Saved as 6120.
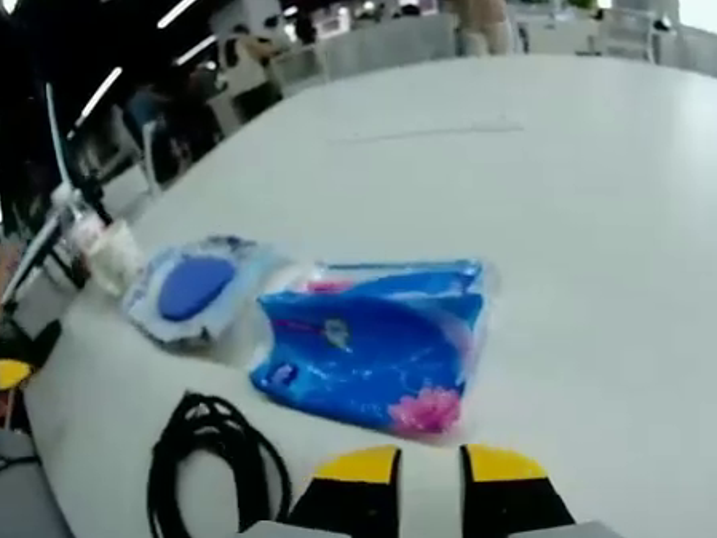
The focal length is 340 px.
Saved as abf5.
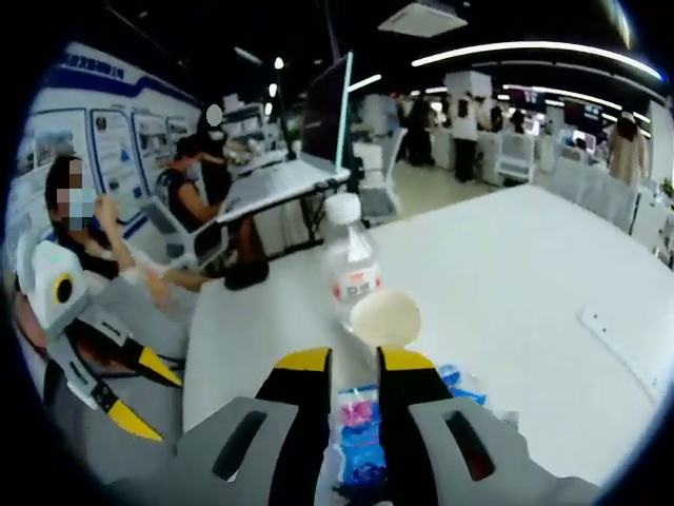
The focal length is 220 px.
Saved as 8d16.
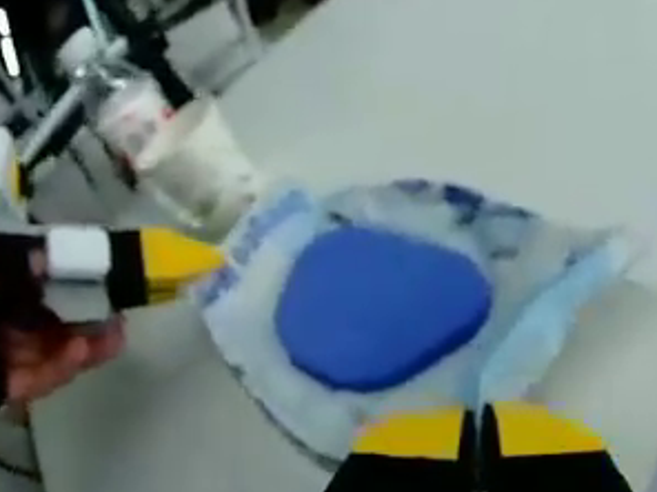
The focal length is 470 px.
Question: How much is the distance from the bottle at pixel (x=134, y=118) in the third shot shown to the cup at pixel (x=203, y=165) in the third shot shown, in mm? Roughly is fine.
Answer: 84

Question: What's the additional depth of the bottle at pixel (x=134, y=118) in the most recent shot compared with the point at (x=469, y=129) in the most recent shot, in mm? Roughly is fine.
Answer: 60

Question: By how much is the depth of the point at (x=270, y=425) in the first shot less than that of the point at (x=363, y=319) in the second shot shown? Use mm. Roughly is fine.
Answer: 29

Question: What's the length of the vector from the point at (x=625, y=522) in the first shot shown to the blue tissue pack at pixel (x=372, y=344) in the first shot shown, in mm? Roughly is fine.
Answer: 155

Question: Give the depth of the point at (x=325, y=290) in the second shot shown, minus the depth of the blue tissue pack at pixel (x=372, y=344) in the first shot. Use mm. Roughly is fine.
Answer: 180

